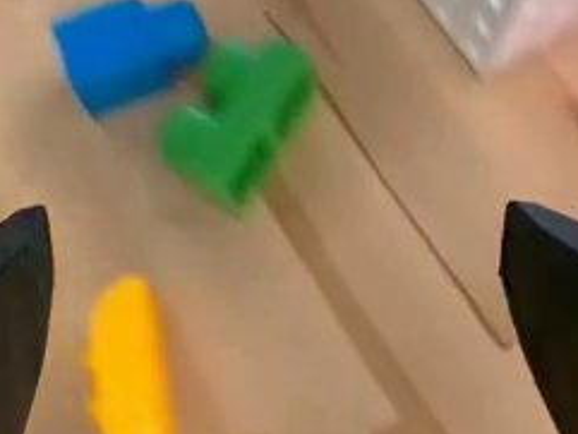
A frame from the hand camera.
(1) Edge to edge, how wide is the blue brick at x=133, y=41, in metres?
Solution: 0.041 m
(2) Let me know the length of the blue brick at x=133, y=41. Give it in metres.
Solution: 0.058 m
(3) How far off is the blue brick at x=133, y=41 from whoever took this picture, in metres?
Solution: 0.312 m
